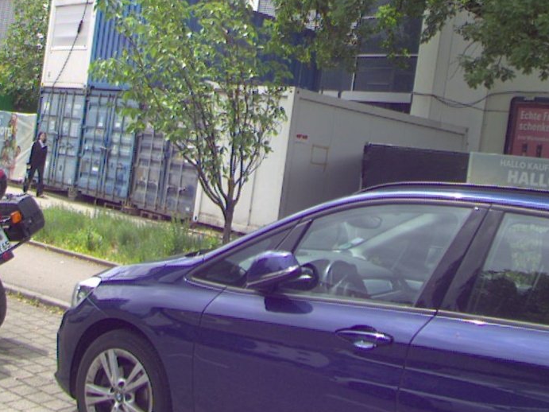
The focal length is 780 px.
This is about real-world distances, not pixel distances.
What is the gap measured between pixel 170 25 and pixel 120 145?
954cm

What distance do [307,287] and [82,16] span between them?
18.1 m

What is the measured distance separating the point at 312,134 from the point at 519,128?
38.6 ft

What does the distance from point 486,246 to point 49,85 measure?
64.5 ft

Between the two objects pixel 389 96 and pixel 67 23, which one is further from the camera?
pixel 389 96

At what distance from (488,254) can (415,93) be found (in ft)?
69.9

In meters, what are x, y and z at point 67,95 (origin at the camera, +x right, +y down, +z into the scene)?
(-5.50, -2.83, 20.40)

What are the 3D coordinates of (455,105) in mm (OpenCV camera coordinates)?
(5485, -2962, 24367)

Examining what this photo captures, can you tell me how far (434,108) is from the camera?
23.6 meters

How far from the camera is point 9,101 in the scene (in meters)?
25.6

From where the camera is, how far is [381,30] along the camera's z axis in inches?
906

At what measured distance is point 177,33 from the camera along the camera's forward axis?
907 cm

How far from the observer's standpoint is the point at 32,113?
26.2 meters

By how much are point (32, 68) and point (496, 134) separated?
48.2 ft

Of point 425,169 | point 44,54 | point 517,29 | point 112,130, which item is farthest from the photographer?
point 44,54

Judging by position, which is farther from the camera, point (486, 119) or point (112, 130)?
point (486, 119)

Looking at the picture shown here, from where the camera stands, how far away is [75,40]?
2028cm

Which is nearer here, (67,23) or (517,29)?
(517,29)

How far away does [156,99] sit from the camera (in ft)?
31.1

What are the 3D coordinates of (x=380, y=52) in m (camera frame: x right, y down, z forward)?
(3.33, -4.71, 25.08)

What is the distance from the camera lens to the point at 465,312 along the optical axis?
301 centimetres

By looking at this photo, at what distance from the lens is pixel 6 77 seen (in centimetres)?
2511

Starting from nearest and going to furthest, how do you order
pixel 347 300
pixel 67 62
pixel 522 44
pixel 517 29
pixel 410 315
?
pixel 347 300, pixel 410 315, pixel 517 29, pixel 522 44, pixel 67 62
